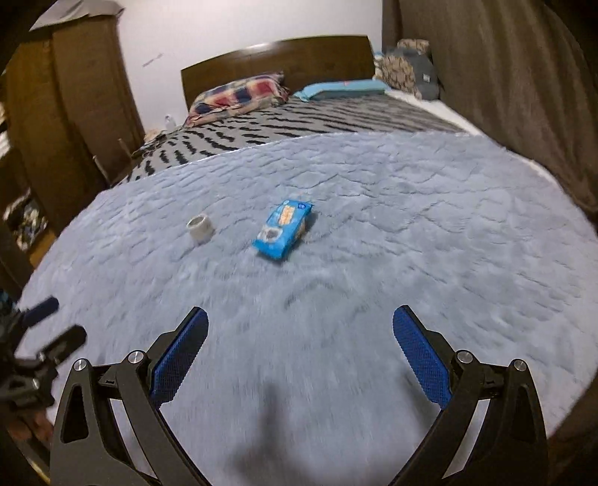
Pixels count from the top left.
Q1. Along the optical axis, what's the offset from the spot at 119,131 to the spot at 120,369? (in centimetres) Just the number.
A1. -122.2

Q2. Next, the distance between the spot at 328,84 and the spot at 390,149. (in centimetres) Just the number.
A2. 104.3

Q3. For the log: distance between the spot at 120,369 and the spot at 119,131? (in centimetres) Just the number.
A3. 210.0

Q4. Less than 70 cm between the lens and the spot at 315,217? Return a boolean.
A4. True

